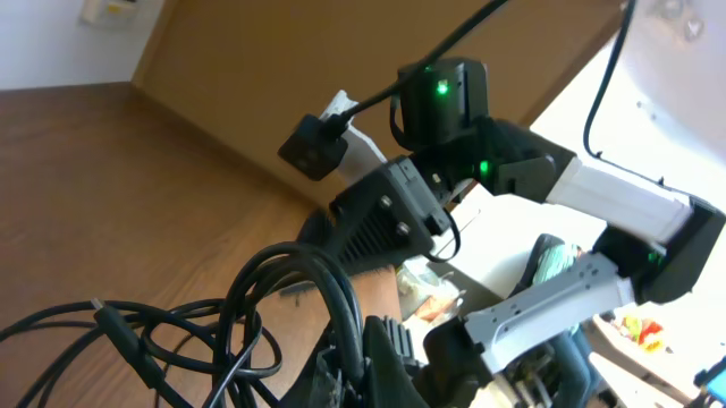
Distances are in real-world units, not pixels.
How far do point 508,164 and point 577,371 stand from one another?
2.36 meters

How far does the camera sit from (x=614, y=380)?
4.350ft

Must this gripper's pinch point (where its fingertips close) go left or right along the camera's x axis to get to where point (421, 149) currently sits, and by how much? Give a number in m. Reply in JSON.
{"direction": "right", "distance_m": 0.051}

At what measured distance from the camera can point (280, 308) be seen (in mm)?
560

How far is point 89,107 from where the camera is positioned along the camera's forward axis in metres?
0.69

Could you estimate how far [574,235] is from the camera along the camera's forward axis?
2.65 meters

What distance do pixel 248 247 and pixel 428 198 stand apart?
0.46 metres

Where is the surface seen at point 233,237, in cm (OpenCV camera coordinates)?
(-22.6, 5.7, 63.5)

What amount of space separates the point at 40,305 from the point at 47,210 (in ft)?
0.49

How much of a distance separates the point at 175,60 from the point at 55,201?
0.53m

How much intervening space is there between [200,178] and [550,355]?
2.46 meters

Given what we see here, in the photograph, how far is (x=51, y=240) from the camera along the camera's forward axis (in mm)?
416

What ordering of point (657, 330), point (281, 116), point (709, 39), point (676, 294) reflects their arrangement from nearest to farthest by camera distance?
point (676, 294) < point (281, 116) < point (709, 39) < point (657, 330)

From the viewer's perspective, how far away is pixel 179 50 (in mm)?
862

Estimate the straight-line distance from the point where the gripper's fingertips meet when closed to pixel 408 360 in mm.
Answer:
542

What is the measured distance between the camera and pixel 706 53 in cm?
227.7

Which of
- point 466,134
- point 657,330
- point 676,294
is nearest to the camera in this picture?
point 466,134

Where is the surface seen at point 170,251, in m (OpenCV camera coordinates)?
(-0.273, 0.066, 0.517)

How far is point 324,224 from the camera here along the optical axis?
298 millimetres

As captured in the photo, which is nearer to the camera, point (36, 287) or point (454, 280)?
point (36, 287)

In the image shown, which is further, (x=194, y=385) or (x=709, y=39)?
(x=709, y=39)

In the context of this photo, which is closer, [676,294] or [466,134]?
[466,134]

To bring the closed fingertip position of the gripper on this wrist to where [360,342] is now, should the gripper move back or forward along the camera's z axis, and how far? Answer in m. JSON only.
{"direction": "back", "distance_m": 0.019}

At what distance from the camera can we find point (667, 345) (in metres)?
2.68

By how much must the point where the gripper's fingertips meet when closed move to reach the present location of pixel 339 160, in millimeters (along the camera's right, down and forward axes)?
(-18, -68, 189)

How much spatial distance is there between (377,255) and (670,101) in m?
3.02

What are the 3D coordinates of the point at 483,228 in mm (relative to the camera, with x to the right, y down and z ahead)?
(887, 175, 2721)
